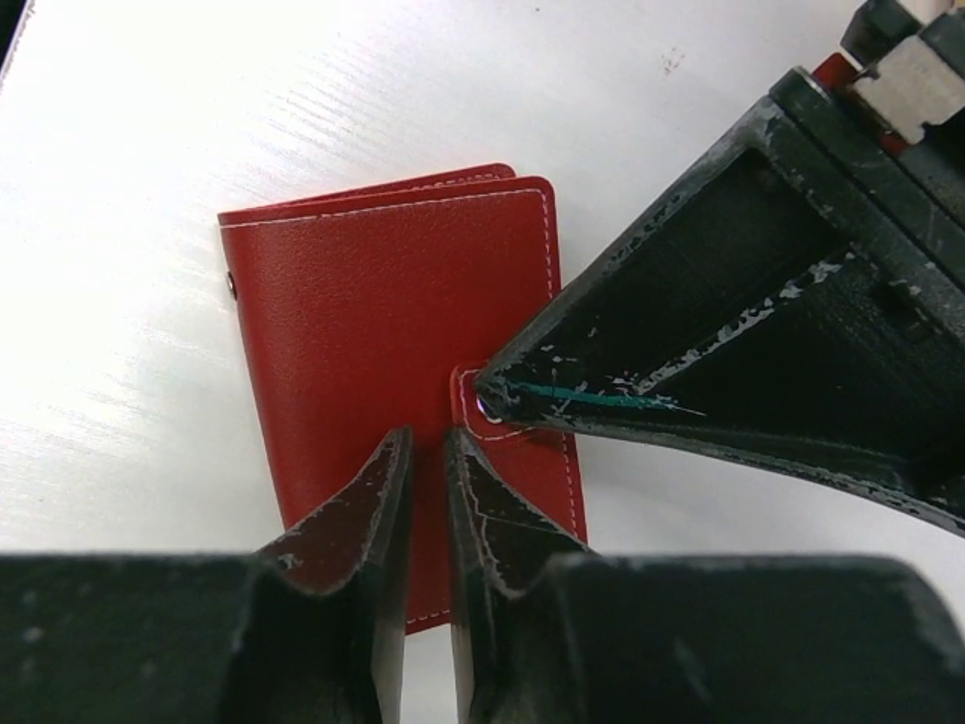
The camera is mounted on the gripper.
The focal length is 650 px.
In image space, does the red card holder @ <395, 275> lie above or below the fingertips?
above
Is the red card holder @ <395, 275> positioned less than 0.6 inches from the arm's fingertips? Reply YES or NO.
NO
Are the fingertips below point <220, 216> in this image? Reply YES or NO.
YES
